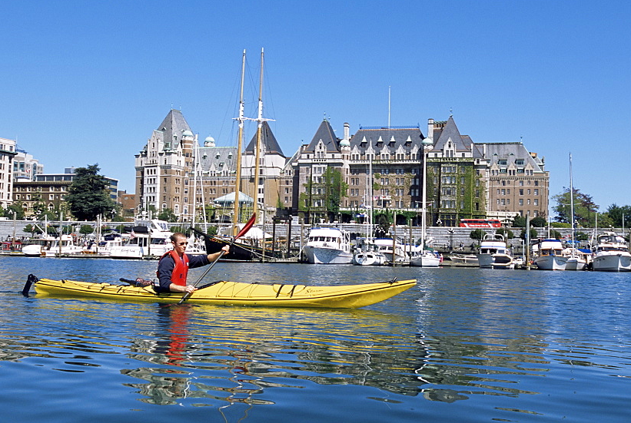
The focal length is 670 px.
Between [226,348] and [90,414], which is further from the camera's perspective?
[226,348]

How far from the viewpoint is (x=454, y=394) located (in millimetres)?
8566

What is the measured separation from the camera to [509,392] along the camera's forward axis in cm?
883

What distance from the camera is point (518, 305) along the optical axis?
78.6ft

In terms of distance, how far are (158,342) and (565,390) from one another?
7145 mm

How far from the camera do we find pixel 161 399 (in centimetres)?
784

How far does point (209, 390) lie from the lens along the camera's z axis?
8.36 metres

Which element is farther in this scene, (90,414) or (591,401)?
(591,401)

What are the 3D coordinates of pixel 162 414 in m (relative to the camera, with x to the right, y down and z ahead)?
(-1.66, 2.20, 7.18)

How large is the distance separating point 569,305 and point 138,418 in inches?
802

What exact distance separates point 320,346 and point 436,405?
4701 mm

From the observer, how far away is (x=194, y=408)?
24.3 ft

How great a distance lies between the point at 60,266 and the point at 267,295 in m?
39.6

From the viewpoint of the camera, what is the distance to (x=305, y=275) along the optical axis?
145 feet

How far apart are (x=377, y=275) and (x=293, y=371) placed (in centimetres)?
3892

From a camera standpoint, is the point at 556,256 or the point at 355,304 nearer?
the point at 355,304

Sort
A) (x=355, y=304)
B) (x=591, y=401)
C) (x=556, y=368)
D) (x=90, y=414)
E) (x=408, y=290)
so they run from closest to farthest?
(x=90, y=414), (x=591, y=401), (x=556, y=368), (x=355, y=304), (x=408, y=290)

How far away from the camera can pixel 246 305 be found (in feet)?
61.1

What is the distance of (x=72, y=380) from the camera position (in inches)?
349

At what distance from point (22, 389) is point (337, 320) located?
31.0 feet

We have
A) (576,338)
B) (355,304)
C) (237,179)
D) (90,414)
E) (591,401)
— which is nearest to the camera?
(90,414)

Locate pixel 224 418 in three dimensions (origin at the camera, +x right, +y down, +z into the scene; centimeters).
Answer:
(-97, 220, 704)

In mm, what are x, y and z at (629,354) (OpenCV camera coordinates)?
(5942, 2714, 12821)
